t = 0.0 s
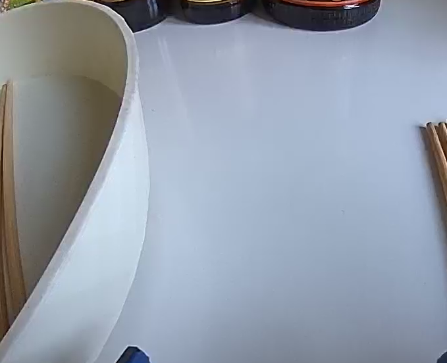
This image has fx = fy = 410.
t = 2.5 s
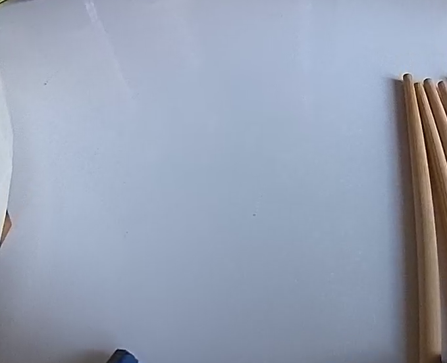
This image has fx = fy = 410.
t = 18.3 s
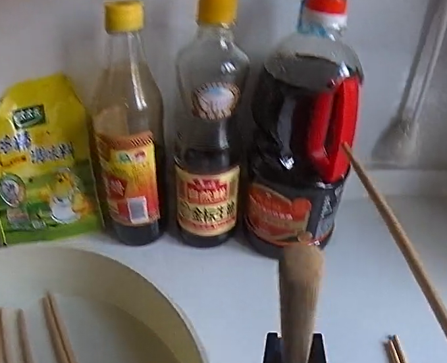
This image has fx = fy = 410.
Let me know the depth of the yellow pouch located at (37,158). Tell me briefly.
40 centimeters.

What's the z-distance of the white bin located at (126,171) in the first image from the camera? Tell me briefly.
It's roughly 14 centimeters from the lens.

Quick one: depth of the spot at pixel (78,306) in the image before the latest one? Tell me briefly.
It's about 13 centimeters away.

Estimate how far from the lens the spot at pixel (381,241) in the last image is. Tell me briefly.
44 centimeters or so.

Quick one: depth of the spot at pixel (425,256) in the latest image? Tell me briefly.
Estimated at 42 centimeters.

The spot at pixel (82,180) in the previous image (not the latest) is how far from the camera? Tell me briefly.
It's 16 centimeters away.

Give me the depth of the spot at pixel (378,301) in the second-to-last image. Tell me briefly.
12 centimeters or so.

